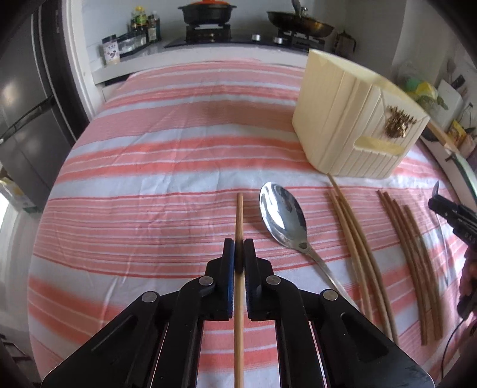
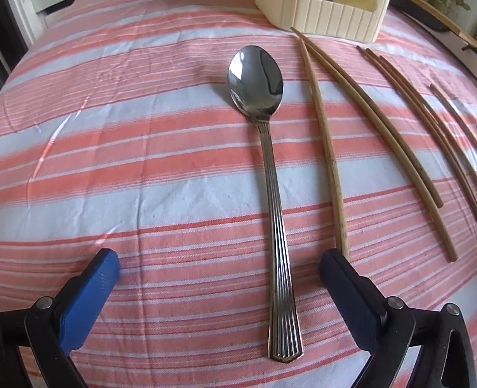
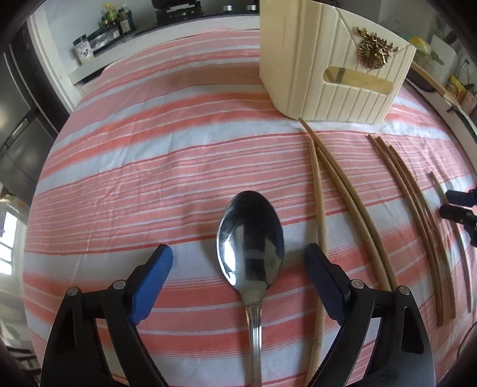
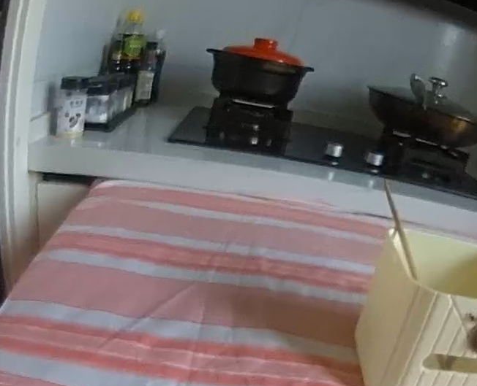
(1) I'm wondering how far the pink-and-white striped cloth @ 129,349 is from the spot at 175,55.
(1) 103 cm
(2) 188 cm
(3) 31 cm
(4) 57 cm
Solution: 1
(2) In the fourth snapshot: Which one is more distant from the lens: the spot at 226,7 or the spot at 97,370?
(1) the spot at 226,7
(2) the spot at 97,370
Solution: 1
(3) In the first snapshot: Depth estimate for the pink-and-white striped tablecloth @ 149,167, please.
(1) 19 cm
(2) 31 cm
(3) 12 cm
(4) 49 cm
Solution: 1
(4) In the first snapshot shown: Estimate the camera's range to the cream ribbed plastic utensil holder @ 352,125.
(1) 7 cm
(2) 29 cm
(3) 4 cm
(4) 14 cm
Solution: 4
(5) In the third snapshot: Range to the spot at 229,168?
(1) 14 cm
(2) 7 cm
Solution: 1
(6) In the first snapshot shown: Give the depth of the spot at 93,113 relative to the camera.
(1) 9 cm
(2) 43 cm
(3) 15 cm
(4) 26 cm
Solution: 2
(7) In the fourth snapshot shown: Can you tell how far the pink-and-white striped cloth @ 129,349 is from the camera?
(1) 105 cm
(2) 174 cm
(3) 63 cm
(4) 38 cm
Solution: 4
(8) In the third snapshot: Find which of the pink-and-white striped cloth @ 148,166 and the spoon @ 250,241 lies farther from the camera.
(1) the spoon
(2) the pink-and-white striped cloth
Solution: 2
